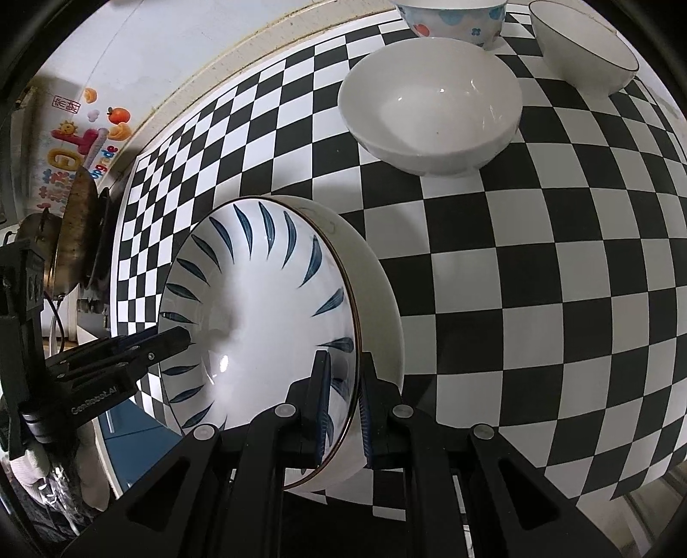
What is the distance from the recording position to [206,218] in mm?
150

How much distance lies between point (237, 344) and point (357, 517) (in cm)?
16.5

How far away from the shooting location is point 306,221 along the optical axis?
117 mm

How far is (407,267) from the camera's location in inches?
6.09

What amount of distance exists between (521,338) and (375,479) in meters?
0.132

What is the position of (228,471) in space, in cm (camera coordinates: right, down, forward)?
(-3.5, 5.5, 6.1)

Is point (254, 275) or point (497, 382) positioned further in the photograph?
point (254, 275)

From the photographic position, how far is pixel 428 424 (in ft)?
0.222

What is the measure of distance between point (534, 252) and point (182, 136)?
0.462 meters

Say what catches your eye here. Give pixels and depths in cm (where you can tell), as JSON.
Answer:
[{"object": "plain white bowl", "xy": [429, 107], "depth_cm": 15.0}, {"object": "dark-rimmed white bowl", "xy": [584, 47]}, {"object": "flower-patterned bowl", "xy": [451, 16]}, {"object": "pan", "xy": [77, 227]}]

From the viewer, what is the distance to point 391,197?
0.529 feet

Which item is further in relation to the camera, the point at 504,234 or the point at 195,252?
the point at 195,252

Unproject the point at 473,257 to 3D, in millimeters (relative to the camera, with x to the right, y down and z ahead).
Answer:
(74, -19, 138)

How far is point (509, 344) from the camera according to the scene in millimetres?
125

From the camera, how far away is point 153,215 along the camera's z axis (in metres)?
0.306

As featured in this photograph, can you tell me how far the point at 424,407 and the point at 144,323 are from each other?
0.355 meters

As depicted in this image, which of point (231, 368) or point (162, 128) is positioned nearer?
point (231, 368)

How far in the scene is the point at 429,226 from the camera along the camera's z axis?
150 mm
